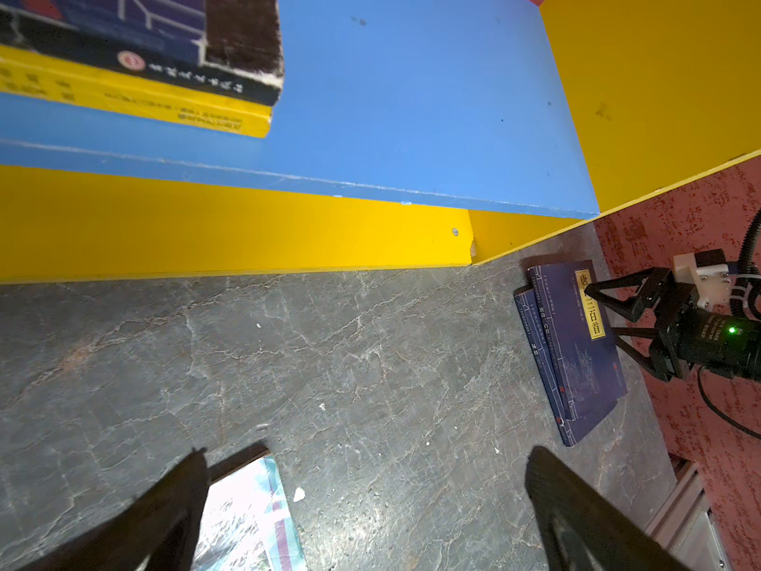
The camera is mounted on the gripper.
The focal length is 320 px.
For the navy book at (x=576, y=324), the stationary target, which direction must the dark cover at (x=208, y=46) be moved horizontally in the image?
Right
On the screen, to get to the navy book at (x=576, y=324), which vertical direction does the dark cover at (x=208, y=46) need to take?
Down
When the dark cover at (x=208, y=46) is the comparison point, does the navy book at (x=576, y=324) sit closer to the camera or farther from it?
Farther
